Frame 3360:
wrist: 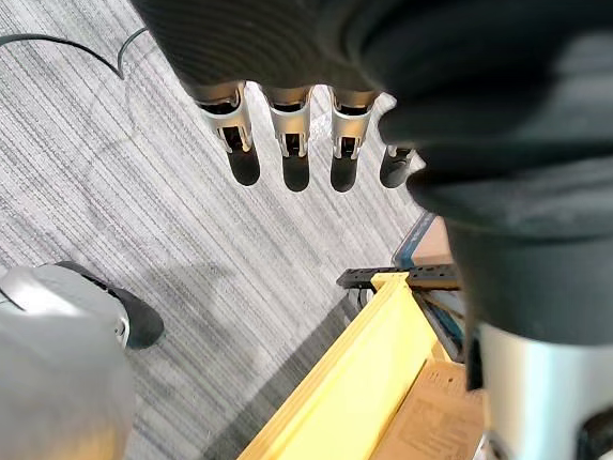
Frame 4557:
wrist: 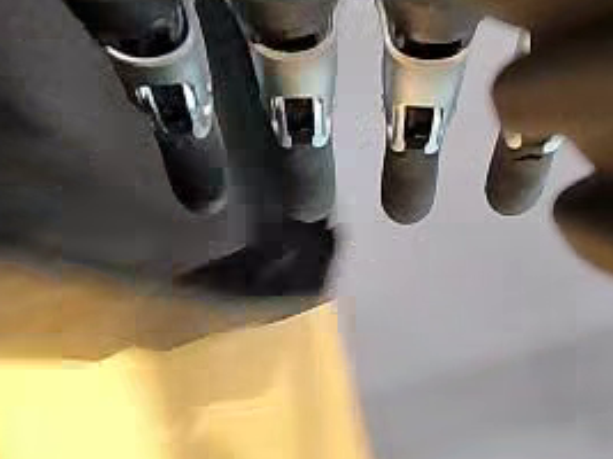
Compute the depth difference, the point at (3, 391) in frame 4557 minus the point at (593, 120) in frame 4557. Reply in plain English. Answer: The point at (3, 391) in frame 4557 is 2.8 inches farther back.
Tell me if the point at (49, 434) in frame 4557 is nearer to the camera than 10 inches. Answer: yep
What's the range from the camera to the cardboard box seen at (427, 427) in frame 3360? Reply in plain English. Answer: 19.0 inches or so.
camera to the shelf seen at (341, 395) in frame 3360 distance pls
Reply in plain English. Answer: About 19.4 inches.
